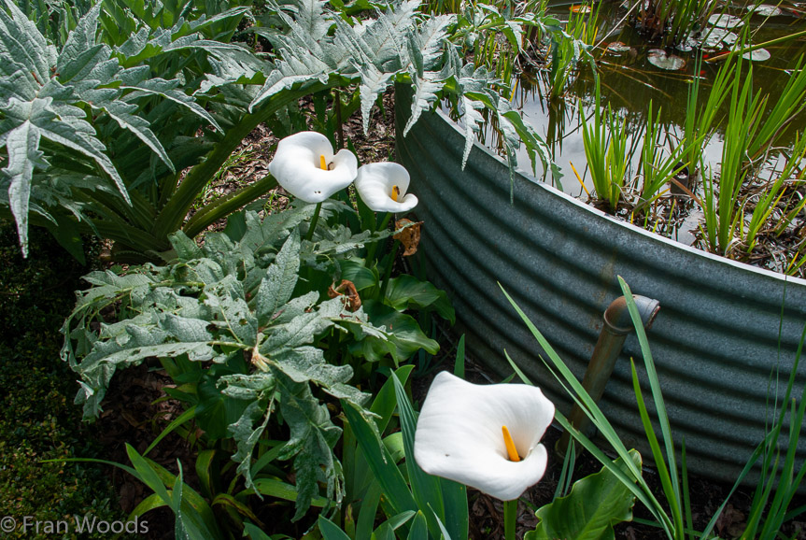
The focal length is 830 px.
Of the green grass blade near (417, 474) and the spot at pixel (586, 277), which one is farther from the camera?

spot at pixel (586, 277)

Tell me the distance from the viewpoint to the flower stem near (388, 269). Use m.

1.549

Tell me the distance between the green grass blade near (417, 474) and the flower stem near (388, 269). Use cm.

46.0

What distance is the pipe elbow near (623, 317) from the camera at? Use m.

1.282

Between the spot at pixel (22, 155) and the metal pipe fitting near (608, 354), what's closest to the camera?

spot at pixel (22, 155)

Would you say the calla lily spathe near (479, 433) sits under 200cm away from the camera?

yes

